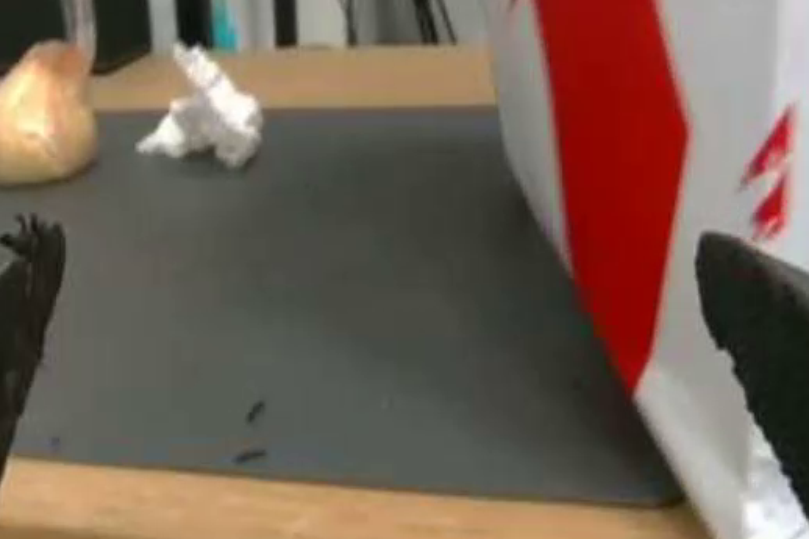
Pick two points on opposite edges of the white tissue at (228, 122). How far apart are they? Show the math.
True size ≈ 6.0 cm
Edges: (173, 101), (259, 134)
Size in the image = sqrt((259 - 173)^2 + (134 - 101)^2) = 92 px
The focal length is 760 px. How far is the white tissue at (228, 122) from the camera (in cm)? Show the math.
Depth = focal length * true size / size in the image = 760 * 6.0 / 92 = 49.6 cm
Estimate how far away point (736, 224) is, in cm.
18.2
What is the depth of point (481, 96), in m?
0.627
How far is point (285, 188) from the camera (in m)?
0.466
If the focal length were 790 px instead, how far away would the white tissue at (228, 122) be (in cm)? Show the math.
Depth = focal length * true size / size in the image = 790 * 6.0 / 92 = 51.5 cm
